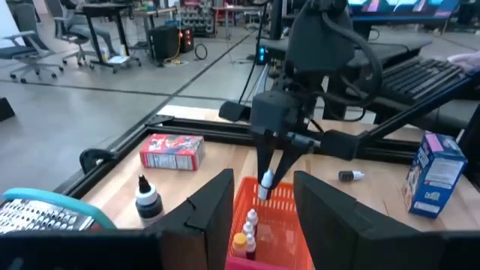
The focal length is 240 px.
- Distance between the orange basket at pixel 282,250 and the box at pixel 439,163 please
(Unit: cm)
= 26.5
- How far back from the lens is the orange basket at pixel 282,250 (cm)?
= 35.3
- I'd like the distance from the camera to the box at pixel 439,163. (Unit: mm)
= 356
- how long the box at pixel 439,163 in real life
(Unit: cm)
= 13.6
